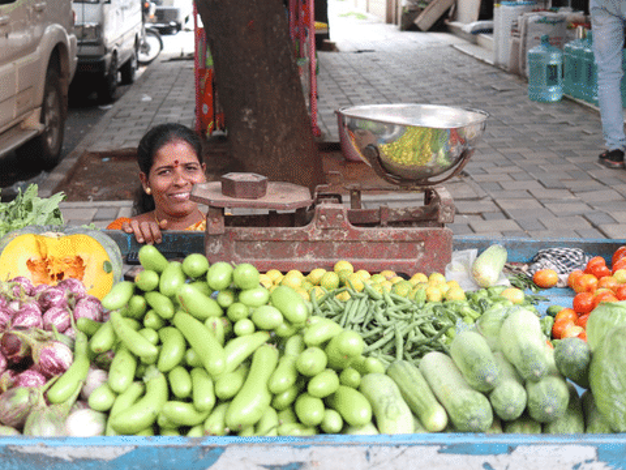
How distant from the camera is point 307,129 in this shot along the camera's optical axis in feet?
18.4

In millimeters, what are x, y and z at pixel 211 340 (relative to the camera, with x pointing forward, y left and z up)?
(1869, 225, -233)

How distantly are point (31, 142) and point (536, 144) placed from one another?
15.6ft

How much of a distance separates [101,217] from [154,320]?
3.98m

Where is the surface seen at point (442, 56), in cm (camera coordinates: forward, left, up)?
(1562, -242, 332)

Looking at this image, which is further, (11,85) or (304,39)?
(304,39)

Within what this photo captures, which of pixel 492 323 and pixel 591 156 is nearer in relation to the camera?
pixel 492 323

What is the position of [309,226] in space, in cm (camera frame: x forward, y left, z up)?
(296, 1, 3)

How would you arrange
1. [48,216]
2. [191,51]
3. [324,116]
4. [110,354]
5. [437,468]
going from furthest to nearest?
[191,51] > [324,116] > [48,216] > [110,354] > [437,468]

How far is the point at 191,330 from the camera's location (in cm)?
190

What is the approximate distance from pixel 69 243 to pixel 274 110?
8.95 feet

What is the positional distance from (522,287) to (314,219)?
2.61 feet

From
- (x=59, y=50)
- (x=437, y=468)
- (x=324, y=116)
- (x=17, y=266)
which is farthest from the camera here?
(x=324, y=116)

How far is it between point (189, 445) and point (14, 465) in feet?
1.23

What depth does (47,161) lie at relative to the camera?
25.0ft

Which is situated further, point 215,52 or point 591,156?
point 591,156

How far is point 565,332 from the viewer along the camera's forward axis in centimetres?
247

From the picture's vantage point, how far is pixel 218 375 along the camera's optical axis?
72.1 inches

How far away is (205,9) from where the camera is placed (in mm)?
4927

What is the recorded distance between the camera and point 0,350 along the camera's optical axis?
82.5 inches

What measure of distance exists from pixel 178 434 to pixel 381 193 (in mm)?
4830

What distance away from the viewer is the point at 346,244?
300cm

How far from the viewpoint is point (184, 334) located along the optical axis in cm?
193
